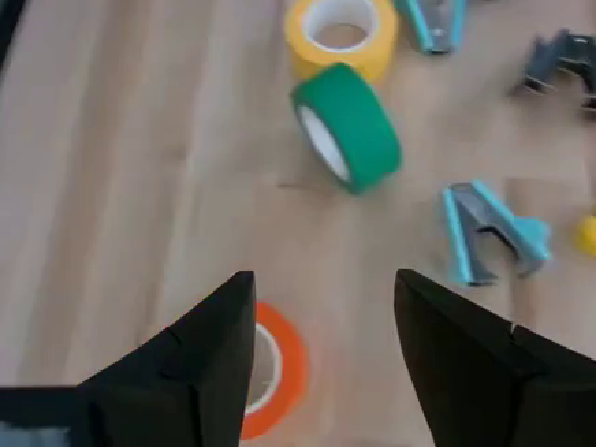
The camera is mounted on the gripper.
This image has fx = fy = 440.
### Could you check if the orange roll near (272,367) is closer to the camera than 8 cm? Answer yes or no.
No.

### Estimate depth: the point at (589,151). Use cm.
I'd estimate 23.4 cm.

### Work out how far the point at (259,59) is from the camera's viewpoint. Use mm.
Somewhere near 274 mm.

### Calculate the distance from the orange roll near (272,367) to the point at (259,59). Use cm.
18.1 cm or so.

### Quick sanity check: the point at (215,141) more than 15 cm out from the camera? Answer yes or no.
Yes.

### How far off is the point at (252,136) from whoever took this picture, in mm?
Depth: 259 mm.

